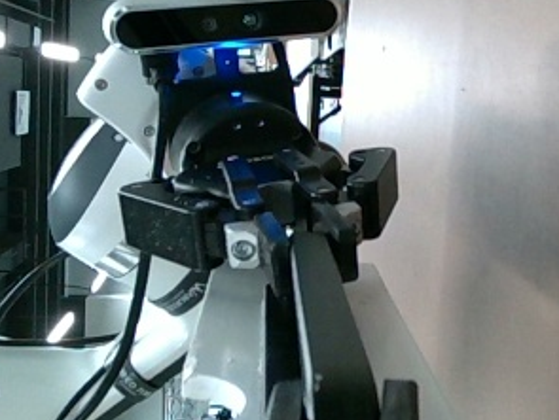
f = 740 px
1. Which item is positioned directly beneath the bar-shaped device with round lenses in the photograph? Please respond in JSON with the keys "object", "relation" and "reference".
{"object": "black mechanical assembly", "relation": "under", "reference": "bar-shaped device with round lenses"}
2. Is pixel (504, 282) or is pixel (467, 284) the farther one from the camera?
pixel (467, 284)
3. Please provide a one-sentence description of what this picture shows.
The picture shows a close view of a white and black robotic arm with a mechanical gripper and a camera-like device, set beside a pale, plain surface.
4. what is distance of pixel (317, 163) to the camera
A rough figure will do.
0.30m
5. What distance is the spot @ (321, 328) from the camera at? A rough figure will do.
0.16m
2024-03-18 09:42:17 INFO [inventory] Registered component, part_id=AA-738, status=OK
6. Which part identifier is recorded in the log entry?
AA-738
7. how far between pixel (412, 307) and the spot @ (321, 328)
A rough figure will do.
0.61m
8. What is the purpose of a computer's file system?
A file system organises how data is stored on and retrieved from a storage device.
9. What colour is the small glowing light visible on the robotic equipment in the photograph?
Blue
